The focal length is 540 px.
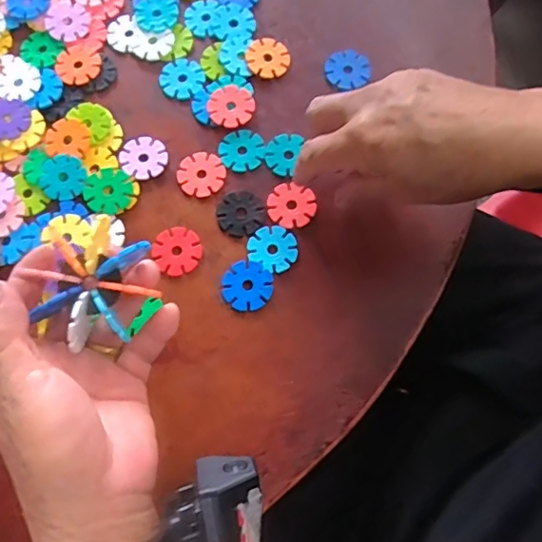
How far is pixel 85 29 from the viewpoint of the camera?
0.39 meters

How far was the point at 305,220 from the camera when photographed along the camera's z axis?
35.2 cm

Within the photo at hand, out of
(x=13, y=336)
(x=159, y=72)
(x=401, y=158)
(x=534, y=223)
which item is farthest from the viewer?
(x=534, y=223)

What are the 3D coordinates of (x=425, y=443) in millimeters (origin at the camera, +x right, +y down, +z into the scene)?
(95, 106, 329)

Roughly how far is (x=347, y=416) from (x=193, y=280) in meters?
0.13

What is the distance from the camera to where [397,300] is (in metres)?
0.34

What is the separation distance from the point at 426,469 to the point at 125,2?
388 mm

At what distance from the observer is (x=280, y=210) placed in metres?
0.35

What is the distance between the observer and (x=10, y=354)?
231 millimetres

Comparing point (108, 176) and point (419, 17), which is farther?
point (419, 17)

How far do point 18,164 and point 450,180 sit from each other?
280mm

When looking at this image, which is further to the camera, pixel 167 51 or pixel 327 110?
pixel 167 51

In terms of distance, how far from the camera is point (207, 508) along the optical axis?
0.24 meters

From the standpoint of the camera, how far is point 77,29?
39.3 cm

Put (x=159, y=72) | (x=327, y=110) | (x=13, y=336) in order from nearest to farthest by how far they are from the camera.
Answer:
1. (x=13, y=336)
2. (x=327, y=110)
3. (x=159, y=72)

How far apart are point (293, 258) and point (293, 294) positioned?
2.3 centimetres

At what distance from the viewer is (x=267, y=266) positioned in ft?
1.13

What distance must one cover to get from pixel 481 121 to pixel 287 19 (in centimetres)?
20.3

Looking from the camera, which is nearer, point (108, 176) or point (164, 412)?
point (164, 412)

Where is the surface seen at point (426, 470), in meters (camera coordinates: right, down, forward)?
(0.095, 0.121, 0.327)

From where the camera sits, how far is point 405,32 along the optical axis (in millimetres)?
392

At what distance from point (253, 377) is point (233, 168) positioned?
0.459 feet

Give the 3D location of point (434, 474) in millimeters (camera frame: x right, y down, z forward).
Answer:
(99, 123, 325)
